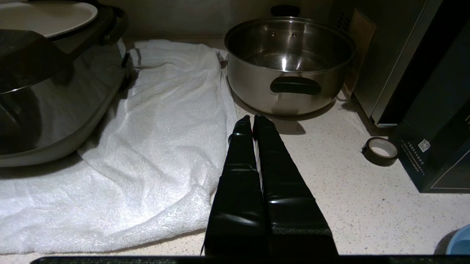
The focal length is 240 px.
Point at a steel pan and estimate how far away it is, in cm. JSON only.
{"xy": [290, 62], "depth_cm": 54.6}
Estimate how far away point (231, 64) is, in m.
0.442
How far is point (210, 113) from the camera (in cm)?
45.4
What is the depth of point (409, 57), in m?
0.324
